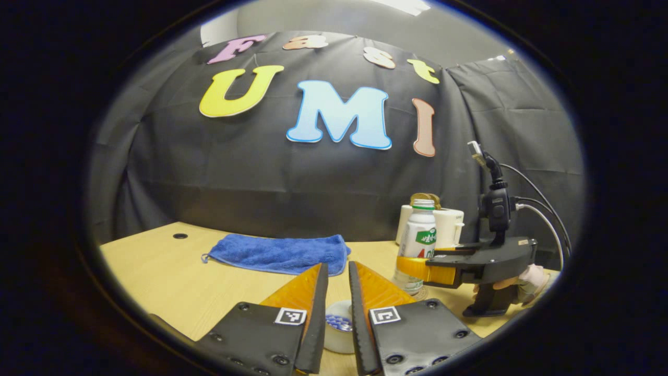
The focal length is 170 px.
Where in the image can you see a bottle? Don't guess: give "N/A" if it isn't shown.
x=420, y=232
I need the actual distance from the blue towel at x=282, y=253 to the spot at x=291, y=108, not the on-screen one. Round it. Write numbers in words. Don't guess: give "N/A" if it isn't shown.
fifty-eight centimetres
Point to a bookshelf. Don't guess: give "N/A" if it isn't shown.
N/A
